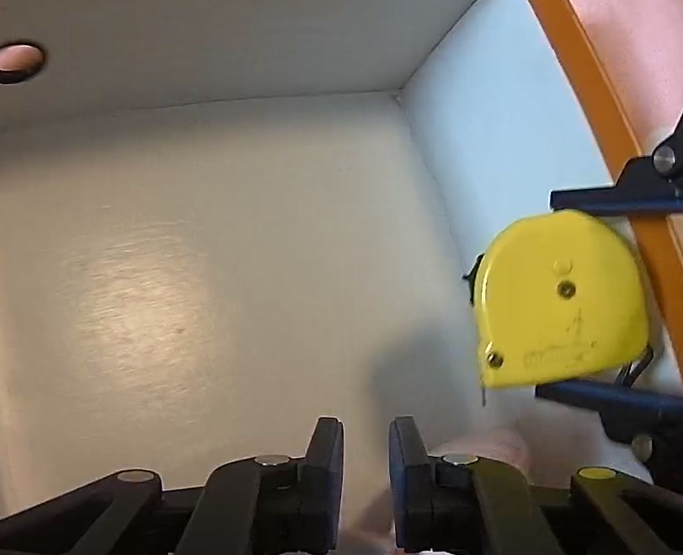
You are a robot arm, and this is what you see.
How much is the distance from point (647,285) to the box near (585,61)?
Answer:
3.4 in
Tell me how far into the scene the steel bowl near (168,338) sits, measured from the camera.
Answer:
Not found
